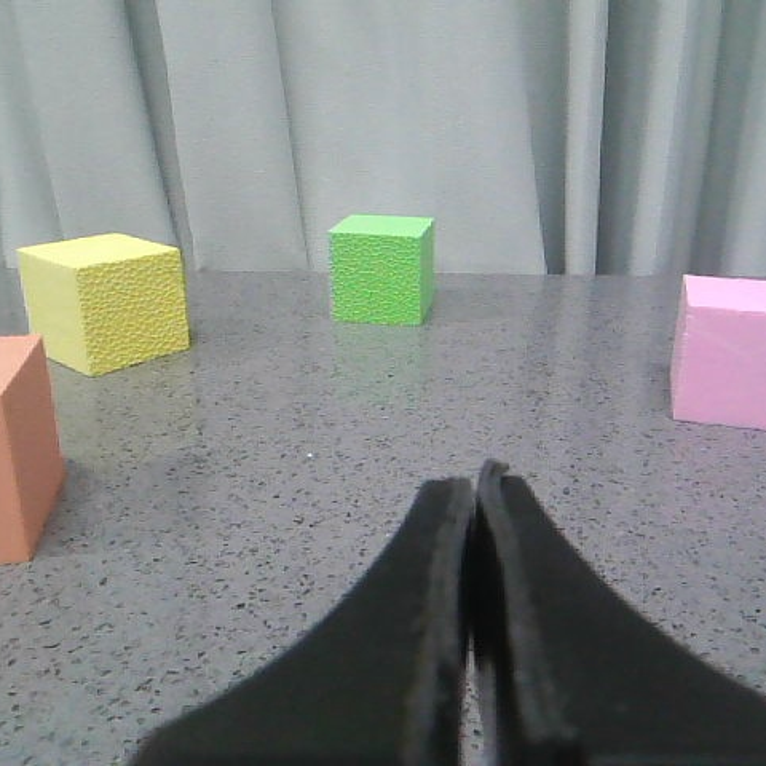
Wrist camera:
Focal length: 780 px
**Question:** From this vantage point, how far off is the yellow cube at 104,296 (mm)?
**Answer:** Estimated at 411 millimeters.

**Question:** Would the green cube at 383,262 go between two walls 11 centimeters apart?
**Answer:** Yes.

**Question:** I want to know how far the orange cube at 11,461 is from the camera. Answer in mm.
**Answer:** About 253 millimeters.

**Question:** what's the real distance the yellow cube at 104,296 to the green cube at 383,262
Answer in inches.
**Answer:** Close to 6.4 inches.

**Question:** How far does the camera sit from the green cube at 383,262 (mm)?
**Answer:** Roughly 498 millimeters from the viewpoint.

